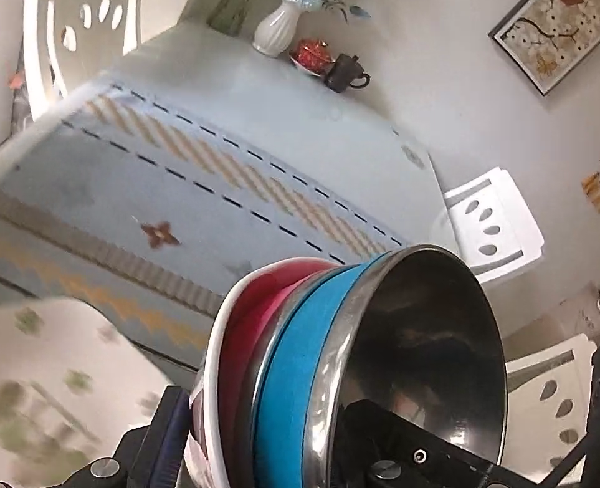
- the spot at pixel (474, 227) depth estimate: 93.9 centimeters
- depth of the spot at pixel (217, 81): 65.9 centimeters
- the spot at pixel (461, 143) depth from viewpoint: 111.9 centimeters
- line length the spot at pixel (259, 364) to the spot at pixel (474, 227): 97.1 centimeters
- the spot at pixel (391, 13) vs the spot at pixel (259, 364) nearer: the spot at pixel (259, 364)
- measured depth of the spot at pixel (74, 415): 20.7 centimeters
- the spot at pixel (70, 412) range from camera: 20.6 centimeters
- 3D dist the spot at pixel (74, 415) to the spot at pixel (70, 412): 0.3 centimeters
